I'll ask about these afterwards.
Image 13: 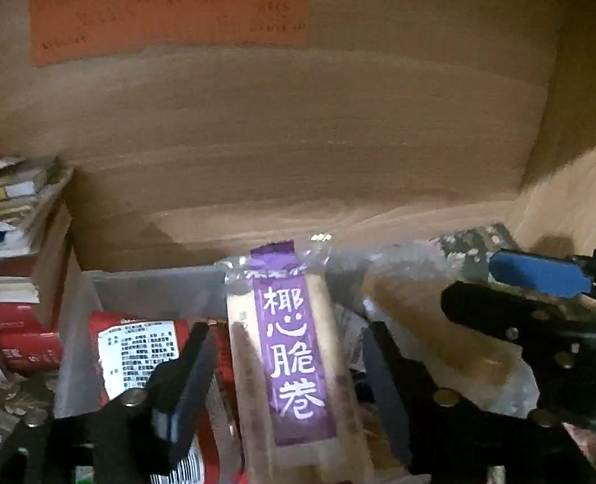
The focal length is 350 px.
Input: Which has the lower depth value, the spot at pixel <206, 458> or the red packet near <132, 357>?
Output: The spot at pixel <206, 458>
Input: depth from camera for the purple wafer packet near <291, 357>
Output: 0.124 m
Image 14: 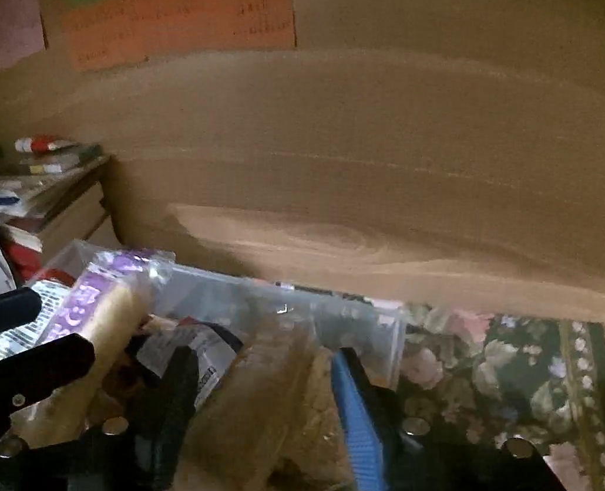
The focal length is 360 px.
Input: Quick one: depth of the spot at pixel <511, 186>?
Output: 0.225 m
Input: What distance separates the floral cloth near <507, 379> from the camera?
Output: 0.230 m
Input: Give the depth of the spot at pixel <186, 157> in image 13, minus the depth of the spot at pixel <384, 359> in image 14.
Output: 0.082 m
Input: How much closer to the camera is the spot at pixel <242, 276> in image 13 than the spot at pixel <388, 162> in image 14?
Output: 0.094 m
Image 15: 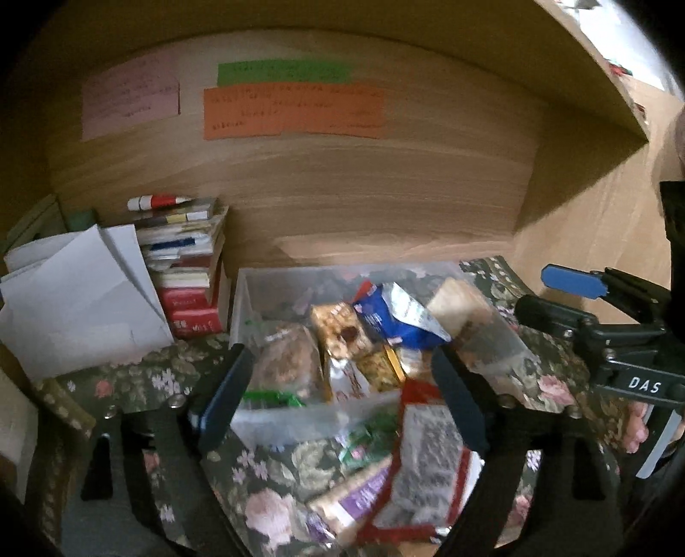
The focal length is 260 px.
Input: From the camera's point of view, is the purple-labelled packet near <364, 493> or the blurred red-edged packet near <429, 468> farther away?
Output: The purple-labelled packet
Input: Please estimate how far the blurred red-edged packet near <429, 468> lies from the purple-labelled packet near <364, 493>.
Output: 0.057 m
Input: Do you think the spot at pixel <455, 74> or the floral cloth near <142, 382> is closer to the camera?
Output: The floral cloth near <142, 382>
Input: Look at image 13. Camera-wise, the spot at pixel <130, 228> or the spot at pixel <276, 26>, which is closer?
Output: The spot at pixel <276, 26>
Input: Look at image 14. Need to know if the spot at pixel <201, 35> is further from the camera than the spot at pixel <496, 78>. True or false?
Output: True
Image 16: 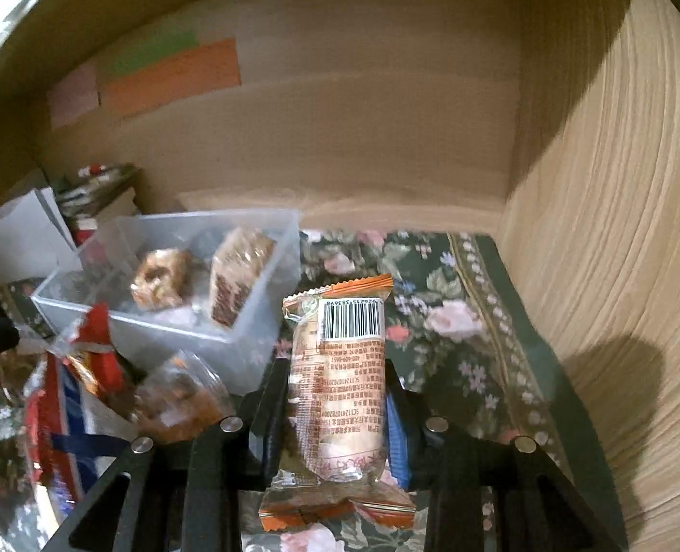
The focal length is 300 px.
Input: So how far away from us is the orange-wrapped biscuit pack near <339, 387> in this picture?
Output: 0.091 m
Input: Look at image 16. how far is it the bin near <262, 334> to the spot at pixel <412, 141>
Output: 0.254 m
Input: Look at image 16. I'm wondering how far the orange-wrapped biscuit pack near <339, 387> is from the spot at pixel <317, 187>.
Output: 0.298 m
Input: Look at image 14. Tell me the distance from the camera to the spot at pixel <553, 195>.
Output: 0.217 m
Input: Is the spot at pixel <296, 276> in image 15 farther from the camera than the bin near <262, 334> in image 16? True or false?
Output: True
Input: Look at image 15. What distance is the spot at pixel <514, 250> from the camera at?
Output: 0.439 m
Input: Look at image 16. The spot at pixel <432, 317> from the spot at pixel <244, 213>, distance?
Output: 0.200 m
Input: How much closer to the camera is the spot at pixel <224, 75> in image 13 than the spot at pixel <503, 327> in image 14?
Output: 0.035 m
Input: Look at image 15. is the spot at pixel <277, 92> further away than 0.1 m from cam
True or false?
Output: True
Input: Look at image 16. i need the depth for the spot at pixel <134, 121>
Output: 0.298 m
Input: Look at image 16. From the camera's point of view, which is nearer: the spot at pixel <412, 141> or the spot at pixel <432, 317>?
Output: The spot at pixel <432, 317>
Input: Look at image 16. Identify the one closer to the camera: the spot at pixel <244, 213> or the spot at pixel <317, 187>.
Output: The spot at pixel <244, 213>
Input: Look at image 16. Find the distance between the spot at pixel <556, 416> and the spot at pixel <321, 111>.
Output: 0.361 m
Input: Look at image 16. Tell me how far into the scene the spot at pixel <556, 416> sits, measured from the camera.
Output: 0.162 m
